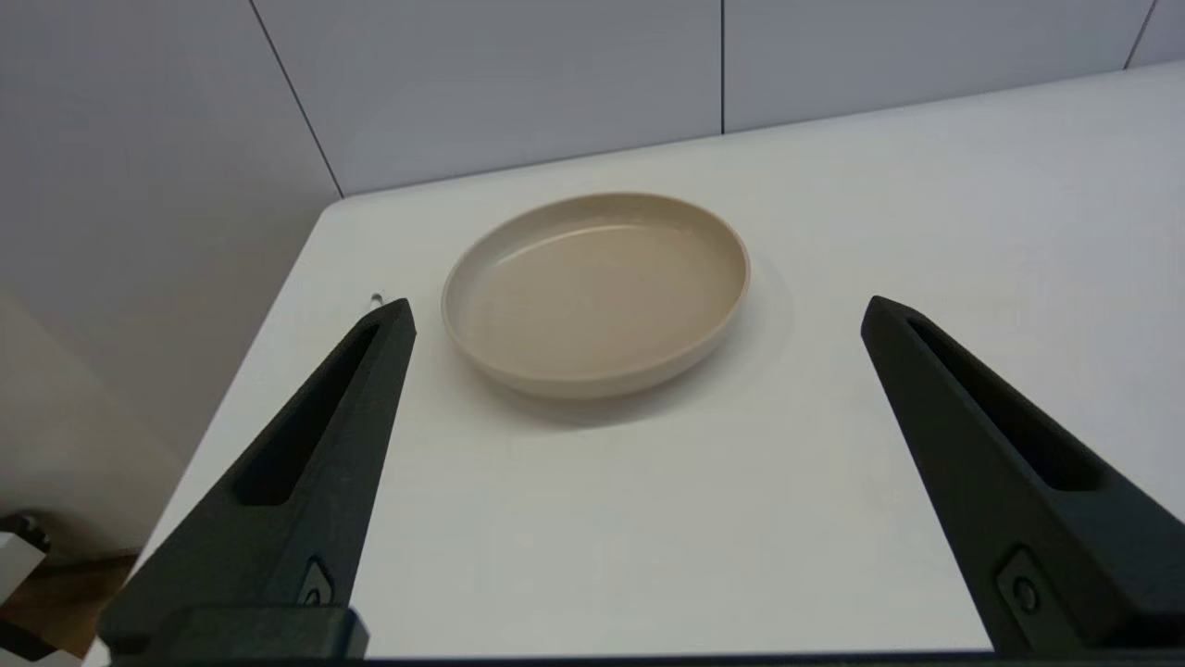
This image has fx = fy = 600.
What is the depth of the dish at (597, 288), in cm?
40.1
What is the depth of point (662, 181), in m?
0.563
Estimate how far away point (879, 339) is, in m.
0.117
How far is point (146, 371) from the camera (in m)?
0.789
